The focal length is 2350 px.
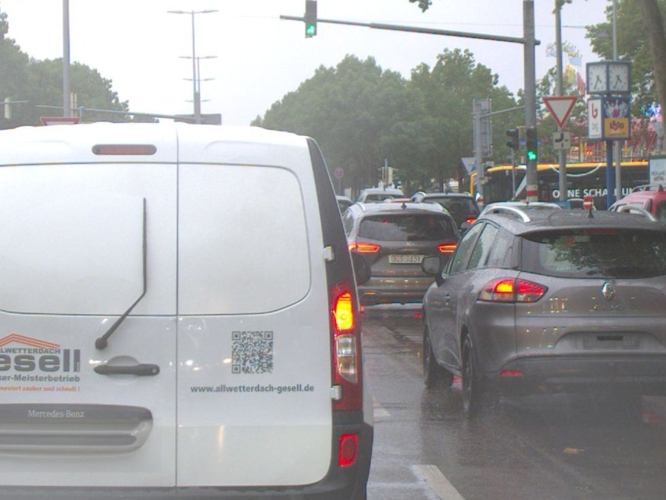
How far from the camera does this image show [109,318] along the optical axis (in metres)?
8.27

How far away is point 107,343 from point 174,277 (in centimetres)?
33

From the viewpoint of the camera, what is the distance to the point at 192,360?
326 inches

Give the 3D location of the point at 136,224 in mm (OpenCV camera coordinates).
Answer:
(-697, -89, 8324)

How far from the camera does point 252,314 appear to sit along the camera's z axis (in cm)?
831

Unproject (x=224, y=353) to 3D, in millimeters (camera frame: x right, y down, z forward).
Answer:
(-383, 362, 8292)

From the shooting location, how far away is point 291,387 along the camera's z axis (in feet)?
27.4

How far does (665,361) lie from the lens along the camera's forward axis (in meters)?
15.4

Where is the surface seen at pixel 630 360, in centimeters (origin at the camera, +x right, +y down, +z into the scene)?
(194, 72, 1544)

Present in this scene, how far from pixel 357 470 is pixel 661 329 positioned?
752 cm

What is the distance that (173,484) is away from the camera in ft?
27.1

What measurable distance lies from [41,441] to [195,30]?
60.5 inches

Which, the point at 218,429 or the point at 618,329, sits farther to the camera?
the point at 618,329

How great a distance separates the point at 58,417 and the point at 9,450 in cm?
21

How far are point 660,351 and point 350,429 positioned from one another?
7.32m

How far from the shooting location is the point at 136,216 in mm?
8324

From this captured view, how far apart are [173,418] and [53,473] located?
466mm

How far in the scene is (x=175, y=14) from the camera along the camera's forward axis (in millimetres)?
8241

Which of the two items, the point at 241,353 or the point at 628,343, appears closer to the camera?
the point at 241,353

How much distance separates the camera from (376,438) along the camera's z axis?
837 cm

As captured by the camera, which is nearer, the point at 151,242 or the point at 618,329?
the point at 151,242
